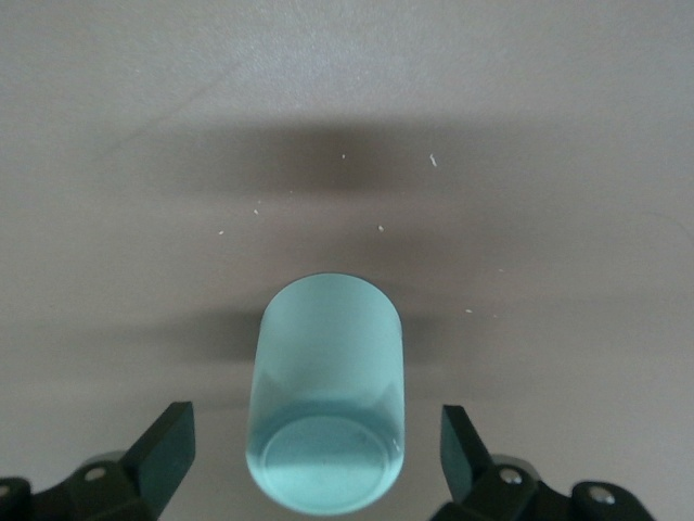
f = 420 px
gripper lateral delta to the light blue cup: 0.3 cm right.
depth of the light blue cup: 13.7 cm.
